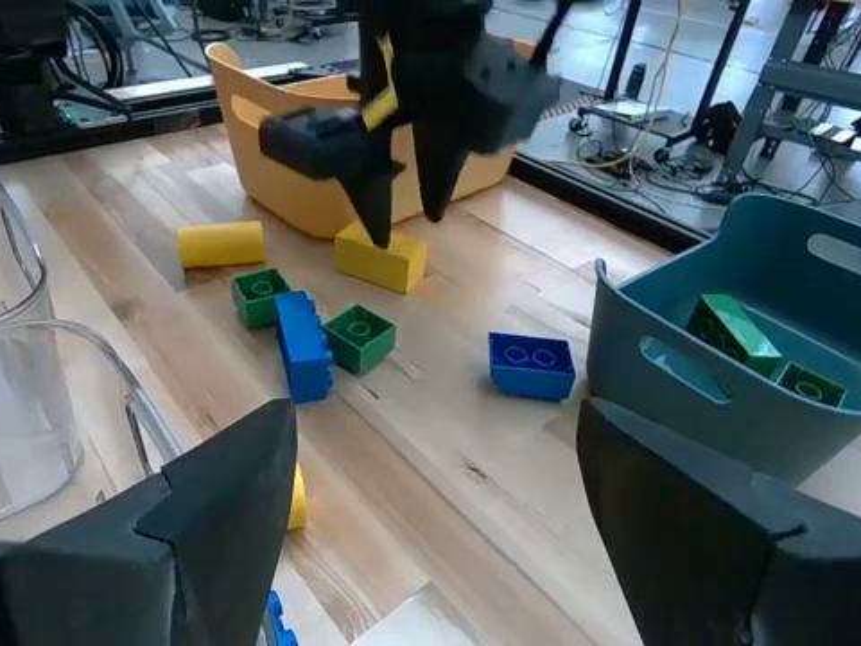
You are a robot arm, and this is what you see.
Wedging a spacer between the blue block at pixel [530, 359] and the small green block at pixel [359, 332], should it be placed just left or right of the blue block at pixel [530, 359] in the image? left
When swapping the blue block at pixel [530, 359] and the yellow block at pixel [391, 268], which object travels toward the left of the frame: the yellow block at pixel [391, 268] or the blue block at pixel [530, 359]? the blue block
